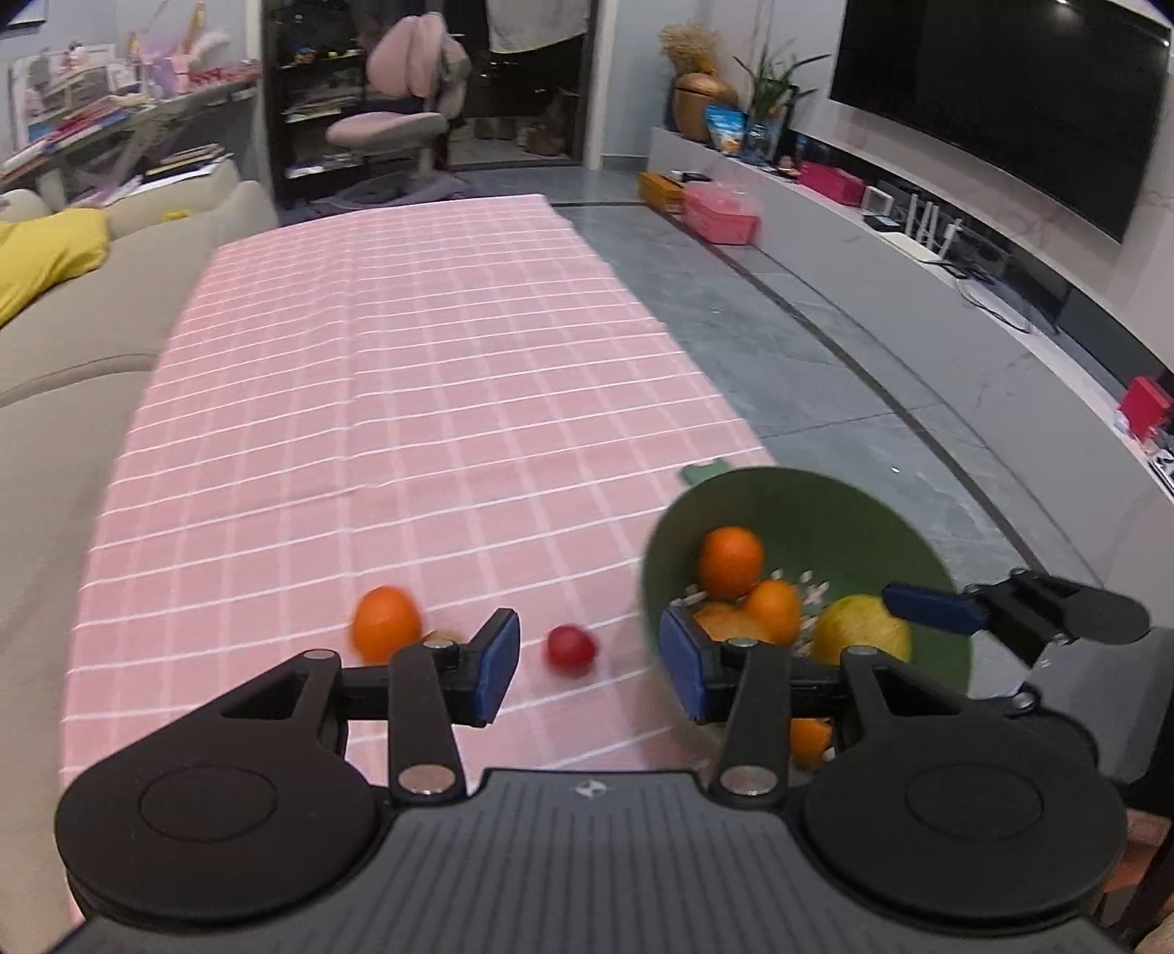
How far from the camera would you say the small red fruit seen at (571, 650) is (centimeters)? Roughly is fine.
30 cm.
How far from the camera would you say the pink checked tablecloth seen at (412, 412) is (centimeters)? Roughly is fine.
46 cm.
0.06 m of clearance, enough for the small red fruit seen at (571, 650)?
Yes.
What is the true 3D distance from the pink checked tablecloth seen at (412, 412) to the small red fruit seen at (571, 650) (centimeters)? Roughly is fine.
27 cm.
